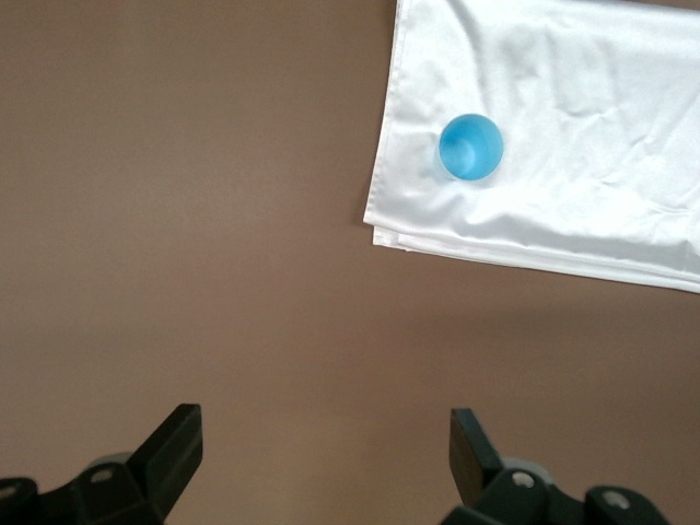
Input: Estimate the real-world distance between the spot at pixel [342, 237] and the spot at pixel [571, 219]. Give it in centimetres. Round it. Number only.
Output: 31
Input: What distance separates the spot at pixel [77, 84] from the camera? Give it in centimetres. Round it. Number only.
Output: 56
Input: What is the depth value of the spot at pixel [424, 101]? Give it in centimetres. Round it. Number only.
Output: 55
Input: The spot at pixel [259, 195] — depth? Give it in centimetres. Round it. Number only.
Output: 57
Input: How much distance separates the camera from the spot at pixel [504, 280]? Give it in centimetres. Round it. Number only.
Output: 58
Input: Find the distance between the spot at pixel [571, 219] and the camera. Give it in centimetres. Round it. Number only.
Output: 57
